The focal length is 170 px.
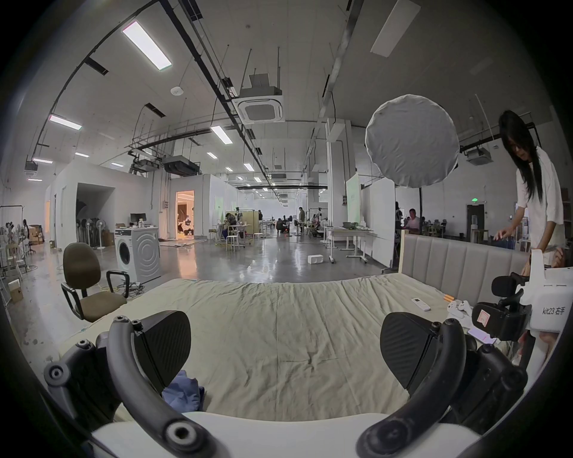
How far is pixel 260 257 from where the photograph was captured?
14.289 feet

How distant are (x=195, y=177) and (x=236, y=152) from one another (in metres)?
2.30

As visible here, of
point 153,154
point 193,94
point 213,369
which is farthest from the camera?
point 153,154

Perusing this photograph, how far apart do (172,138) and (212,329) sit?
6.08m

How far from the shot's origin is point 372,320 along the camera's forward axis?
2.198ft

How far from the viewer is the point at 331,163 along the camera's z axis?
621.8 cm

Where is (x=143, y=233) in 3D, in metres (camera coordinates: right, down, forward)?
(-2.158, 0.059, 1.966)

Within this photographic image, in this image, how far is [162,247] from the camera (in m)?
5.08

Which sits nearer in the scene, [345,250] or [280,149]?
[345,250]

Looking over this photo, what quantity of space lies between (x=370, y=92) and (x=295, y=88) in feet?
8.27

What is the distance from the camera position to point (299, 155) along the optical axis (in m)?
8.53

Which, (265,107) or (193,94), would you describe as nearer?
(265,107)

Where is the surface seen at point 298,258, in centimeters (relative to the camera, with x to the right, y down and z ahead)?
(29.7, 72.9, 422.2)

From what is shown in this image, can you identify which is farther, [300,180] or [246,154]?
[300,180]

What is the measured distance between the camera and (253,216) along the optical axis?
7596 mm

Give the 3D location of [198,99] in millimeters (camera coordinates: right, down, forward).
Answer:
(-3058, -4498, 4189)

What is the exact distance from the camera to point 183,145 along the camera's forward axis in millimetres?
5986

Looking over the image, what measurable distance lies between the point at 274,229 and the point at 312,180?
3102mm

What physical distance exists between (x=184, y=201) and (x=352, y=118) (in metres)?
8.28

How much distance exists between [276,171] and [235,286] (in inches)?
324.00

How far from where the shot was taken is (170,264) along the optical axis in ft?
10.83

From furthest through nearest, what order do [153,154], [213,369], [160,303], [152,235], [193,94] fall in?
1. [153,154]
2. [193,94]
3. [152,235]
4. [160,303]
5. [213,369]

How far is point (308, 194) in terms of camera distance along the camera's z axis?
320.38 inches
